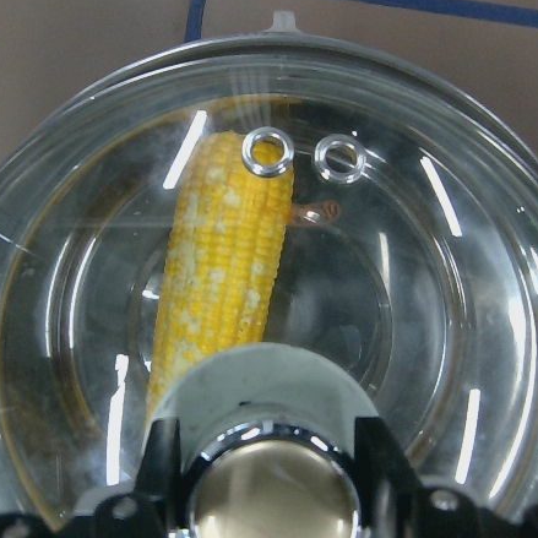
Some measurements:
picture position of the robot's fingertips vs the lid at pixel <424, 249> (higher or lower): lower
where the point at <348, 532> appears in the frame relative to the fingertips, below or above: below
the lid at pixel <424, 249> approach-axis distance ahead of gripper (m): 0.10
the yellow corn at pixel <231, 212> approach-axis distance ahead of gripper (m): 0.07
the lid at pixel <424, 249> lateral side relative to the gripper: right
